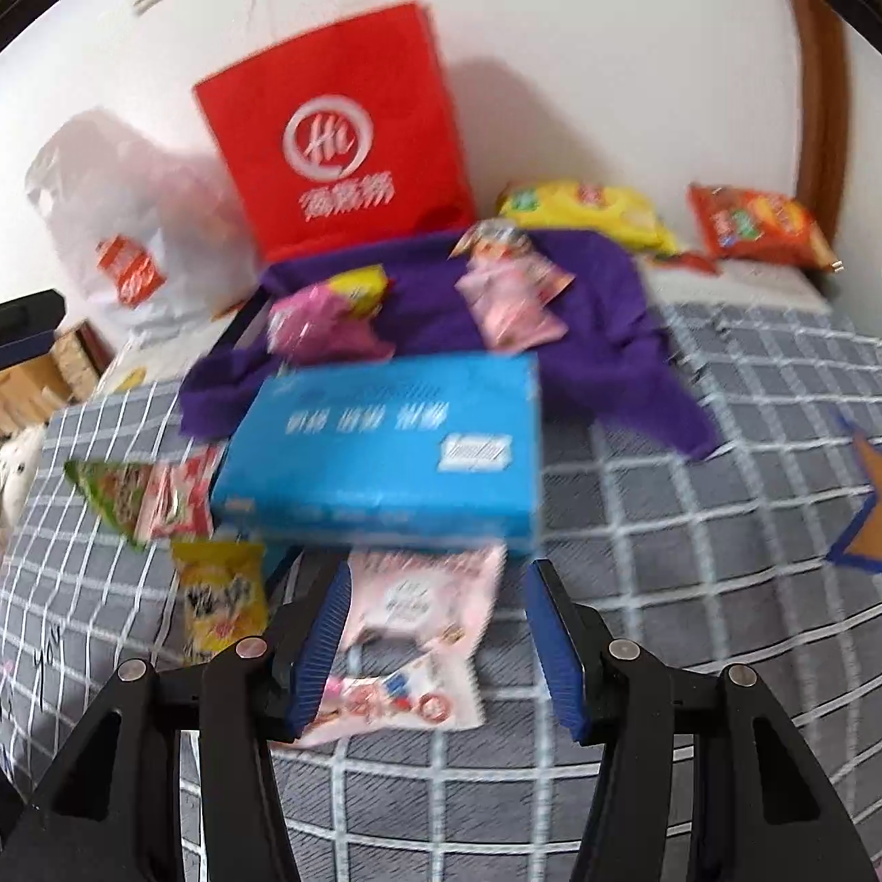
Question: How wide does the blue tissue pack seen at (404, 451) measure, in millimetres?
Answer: 89mm

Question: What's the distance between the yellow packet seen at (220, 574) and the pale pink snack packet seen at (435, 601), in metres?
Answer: 0.103m

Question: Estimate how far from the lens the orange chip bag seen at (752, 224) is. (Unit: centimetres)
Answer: 30.4cm

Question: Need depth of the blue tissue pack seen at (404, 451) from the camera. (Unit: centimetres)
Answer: 17.4cm

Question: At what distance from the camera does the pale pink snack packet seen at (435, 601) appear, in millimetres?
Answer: 174mm

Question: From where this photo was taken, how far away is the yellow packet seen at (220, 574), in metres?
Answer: 0.176m

